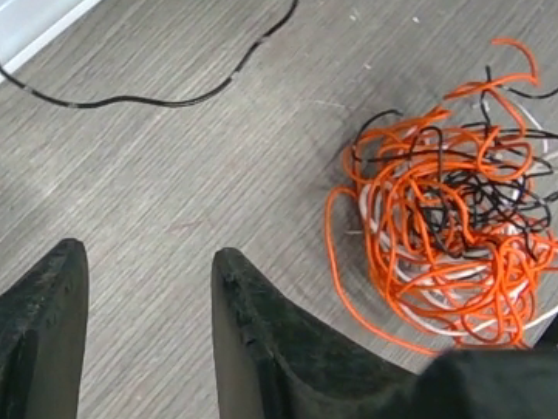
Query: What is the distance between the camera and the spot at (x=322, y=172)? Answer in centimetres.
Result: Around 29.7 cm.
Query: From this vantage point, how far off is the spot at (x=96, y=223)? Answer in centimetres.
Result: Around 24.7 cm.
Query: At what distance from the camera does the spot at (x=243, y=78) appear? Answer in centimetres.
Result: Around 27.3 cm.
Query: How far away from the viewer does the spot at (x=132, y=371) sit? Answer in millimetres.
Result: Around 260 mm.
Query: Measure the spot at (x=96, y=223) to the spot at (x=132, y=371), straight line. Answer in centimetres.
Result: Around 6.1 cm.
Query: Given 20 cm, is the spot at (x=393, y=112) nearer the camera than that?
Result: No.
